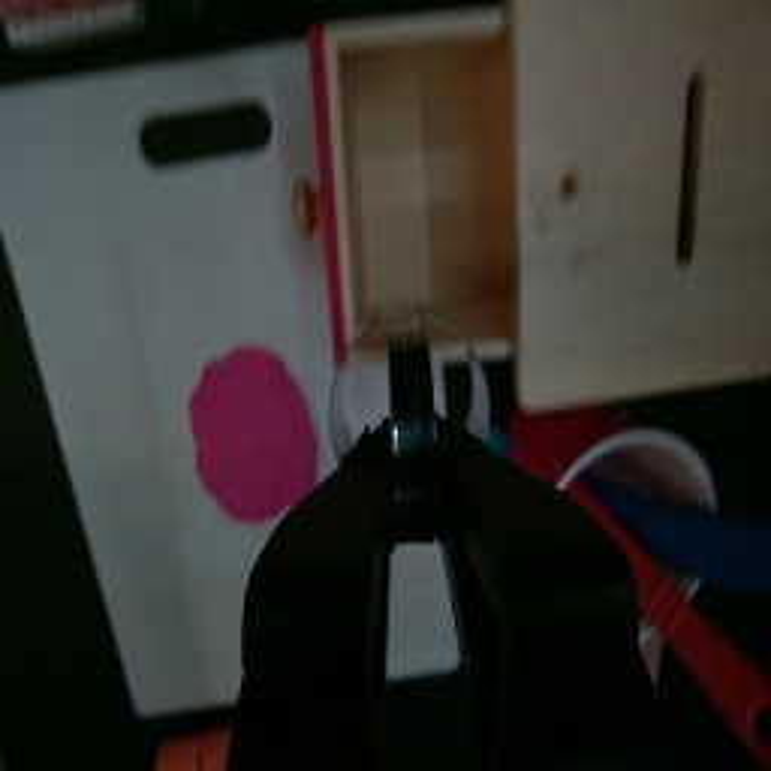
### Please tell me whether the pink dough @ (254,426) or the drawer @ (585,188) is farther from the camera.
The pink dough.

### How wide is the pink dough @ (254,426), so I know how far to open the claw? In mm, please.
82 mm.

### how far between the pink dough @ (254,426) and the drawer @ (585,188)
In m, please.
0.239 m.

